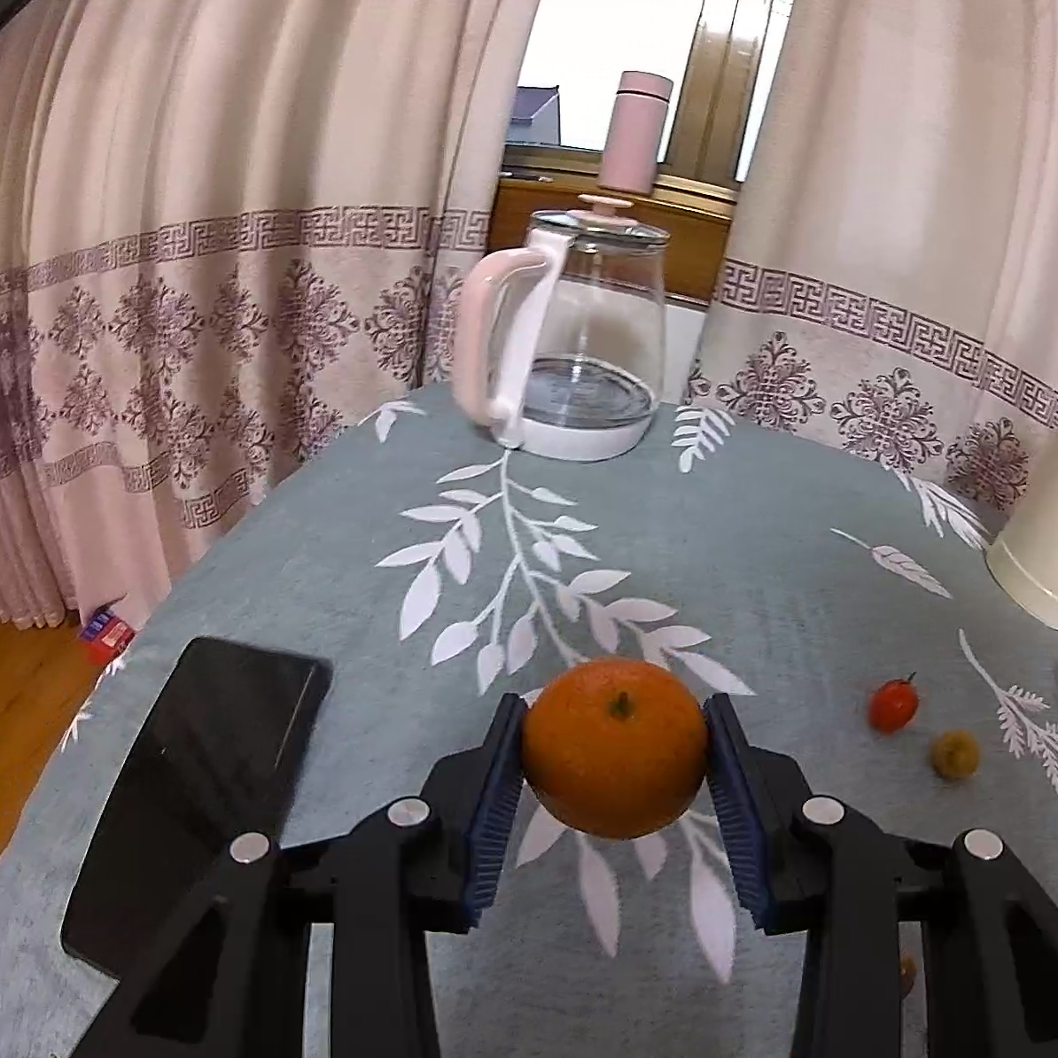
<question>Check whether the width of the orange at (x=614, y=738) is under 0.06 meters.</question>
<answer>yes</answer>
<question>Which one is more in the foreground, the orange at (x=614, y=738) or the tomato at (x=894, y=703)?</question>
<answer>orange</answer>
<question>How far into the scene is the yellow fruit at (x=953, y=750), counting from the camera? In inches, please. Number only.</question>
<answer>9.3</answer>
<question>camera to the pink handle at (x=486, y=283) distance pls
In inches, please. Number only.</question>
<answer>12.2</answer>
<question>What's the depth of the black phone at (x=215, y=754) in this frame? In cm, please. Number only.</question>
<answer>16.5</answer>
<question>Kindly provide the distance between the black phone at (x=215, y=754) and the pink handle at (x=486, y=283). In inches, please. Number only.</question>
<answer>12.0</answer>
